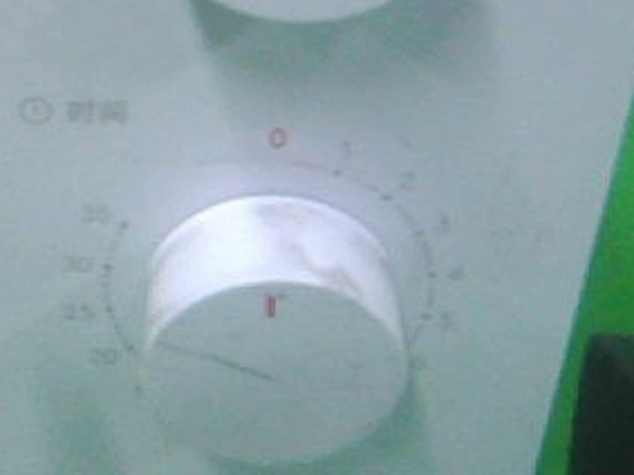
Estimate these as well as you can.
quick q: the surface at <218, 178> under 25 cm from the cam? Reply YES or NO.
YES
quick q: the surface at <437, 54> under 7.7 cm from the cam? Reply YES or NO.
NO
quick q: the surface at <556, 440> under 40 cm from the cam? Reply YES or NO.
YES
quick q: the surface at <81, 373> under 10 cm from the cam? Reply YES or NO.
NO
